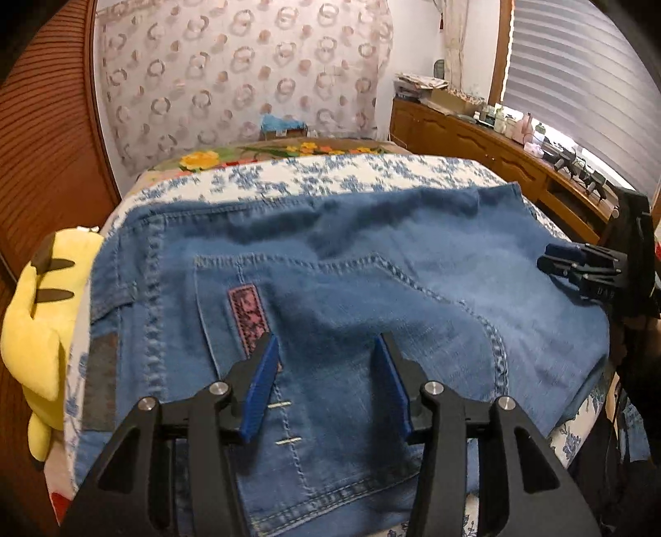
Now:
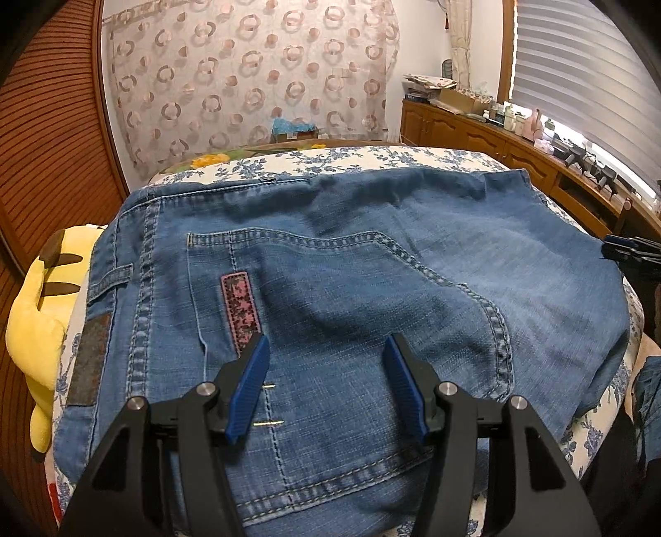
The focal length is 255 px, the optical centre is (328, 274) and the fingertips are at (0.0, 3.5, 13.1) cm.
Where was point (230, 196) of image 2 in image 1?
[234, 217]
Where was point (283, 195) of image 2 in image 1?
[287, 217]
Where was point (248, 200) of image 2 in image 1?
[253, 222]
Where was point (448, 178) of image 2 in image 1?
[444, 196]
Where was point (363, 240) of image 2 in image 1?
[365, 263]
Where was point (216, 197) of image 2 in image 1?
[220, 217]
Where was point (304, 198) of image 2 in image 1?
[307, 220]
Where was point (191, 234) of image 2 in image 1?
[198, 256]
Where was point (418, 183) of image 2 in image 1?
[416, 203]
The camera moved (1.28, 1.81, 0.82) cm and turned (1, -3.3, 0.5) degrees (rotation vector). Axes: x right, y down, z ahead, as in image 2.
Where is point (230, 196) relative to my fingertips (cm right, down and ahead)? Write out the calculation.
Same point in image 1: (234, 217)
Lens distortion: too large to triangulate
Estimated depth ≈ 17.3 cm
Right of the camera ≈ -7.3 cm
Down from the camera ≈ -5.8 cm
Offset = (right, down, depth) - fingertips = (-7.3, -5.8, 17.3) - (0.0, 3.5, 13.1) = (-7.3, -9.3, 4.2) cm
Between the fingers? no
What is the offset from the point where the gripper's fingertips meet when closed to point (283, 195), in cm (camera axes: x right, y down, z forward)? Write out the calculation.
Same point in image 1: (287, 217)
Lens distortion: too large to triangulate
Estimated depth ≈ 18.0 cm
Right of the camera ≈ -3.3 cm
Down from the camera ≈ -5.9 cm
Offset = (right, down, depth) - fingertips = (-3.3, -5.9, 18.0) - (0.0, 3.5, 13.1) = (-3.3, -9.4, 4.9) cm
Between the fingers? no
